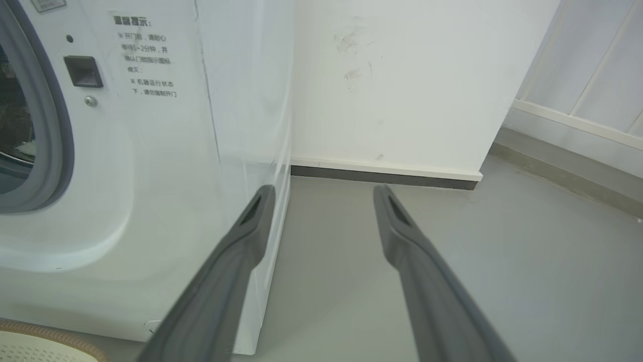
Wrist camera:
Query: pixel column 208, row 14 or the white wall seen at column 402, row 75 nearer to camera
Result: pixel column 208, row 14
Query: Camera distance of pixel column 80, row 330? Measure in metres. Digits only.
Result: 0.40
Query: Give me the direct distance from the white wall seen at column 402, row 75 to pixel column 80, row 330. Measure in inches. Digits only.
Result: 37
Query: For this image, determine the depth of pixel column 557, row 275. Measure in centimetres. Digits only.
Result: 64
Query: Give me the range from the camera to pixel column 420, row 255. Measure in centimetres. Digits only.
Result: 8
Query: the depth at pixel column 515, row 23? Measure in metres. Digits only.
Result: 0.65
